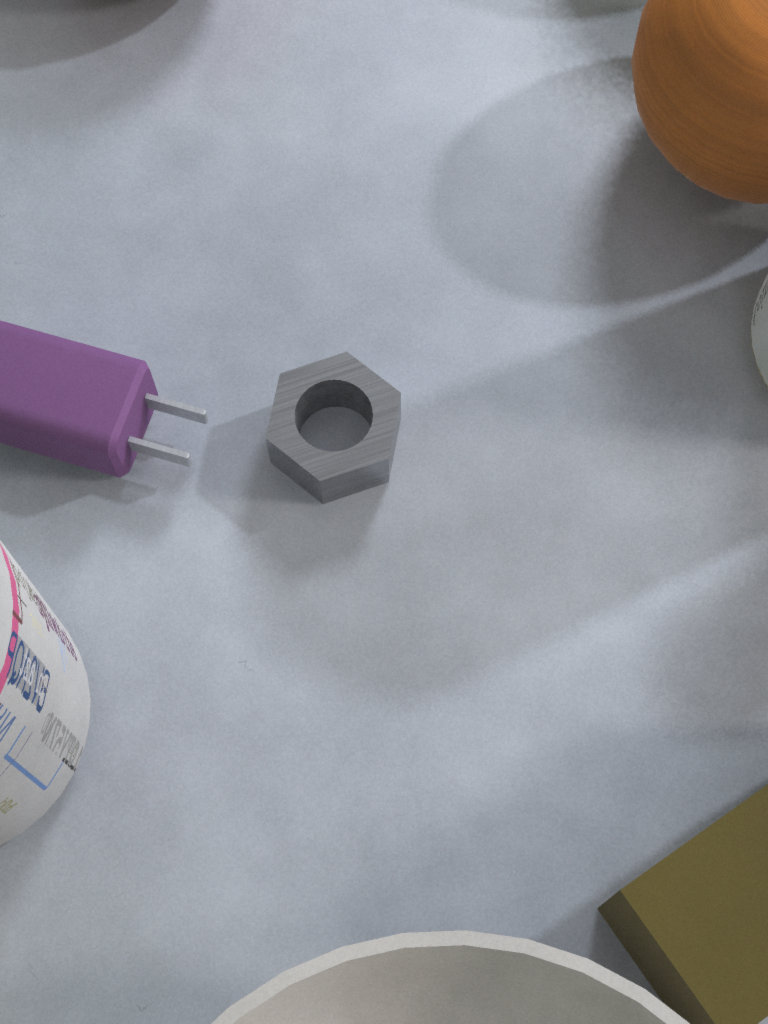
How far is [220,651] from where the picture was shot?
386 millimetres

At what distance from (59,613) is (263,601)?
5.2 centimetres

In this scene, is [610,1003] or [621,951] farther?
[621,951]

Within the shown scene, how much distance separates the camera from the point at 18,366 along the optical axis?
0.39 metres

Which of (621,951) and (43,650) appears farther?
(621,951)

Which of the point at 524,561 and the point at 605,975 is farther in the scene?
the point at 524,561

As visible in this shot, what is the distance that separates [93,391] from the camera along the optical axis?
0.39m

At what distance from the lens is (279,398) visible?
0.39 metres

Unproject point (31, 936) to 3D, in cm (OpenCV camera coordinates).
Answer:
(-8.4, 10.1, 36.2)

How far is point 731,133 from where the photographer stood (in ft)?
1.26

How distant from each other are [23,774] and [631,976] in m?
0.15

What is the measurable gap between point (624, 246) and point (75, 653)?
0.618ft

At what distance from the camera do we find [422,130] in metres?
0.44

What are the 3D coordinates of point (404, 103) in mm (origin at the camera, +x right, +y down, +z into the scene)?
(6, -119, 443)

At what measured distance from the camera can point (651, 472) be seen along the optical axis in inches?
15.83

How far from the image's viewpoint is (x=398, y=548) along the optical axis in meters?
0.40

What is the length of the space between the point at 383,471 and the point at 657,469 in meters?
0.07

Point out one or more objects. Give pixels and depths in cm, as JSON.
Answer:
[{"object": "plug", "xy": [80, 402], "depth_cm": 38.5}]
